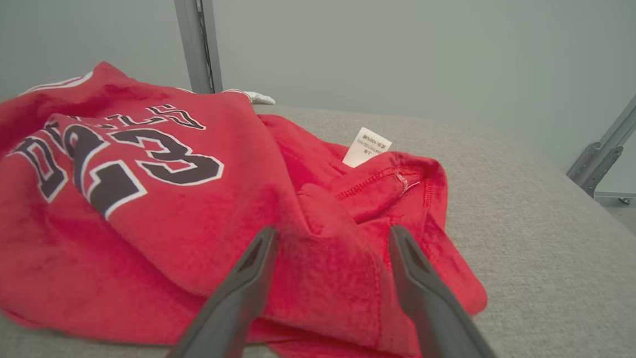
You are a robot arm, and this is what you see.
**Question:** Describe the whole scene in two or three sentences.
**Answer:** Red fabric, including a part printed with black lettering and numbers outlined in white, lies crumpled on a speckled grey surface. Two dark gripper fingers reach in from the bottom of the view, on either side of a fold of the cloth. Behind it is a plain pale grey panel with metal strips, and a small white tag sticks up from the fabric.

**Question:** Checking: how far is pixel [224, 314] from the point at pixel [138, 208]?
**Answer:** About 0.08 meters.

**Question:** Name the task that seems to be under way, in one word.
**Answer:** Folding

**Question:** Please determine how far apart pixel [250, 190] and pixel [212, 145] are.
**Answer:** About 0.07 meters.

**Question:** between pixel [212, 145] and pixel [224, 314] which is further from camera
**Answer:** Pixel [212, 145].

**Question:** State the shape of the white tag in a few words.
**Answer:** Roughly rectangular

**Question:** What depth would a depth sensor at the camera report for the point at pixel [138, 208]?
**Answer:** About 0.12 meters.

